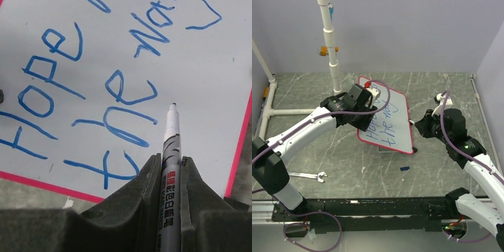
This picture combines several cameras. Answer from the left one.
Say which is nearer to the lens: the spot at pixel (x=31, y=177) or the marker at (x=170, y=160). the marker at (x=170, y=160)
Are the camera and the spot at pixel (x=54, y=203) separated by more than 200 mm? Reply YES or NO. YES
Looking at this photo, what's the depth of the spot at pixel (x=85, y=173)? about 282 mm
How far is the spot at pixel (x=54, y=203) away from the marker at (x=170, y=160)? about 338 mm
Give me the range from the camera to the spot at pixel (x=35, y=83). about 291 mm
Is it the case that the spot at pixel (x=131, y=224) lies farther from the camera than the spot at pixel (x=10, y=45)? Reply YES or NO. NO
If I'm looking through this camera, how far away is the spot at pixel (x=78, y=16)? about 299 mm
